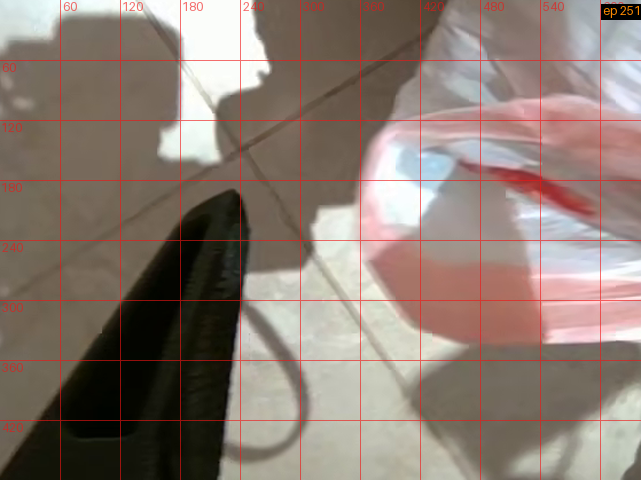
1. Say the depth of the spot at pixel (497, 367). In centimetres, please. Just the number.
43.3
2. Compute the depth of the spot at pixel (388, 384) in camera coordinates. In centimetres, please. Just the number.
42.9
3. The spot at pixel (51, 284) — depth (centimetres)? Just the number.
39.3
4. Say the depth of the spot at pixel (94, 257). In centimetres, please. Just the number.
39.1
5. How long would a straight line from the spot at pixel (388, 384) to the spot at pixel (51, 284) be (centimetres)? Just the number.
18.9
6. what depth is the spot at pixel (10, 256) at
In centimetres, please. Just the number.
38.7
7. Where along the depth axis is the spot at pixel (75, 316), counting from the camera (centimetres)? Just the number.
39.9
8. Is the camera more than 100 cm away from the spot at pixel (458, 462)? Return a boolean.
False
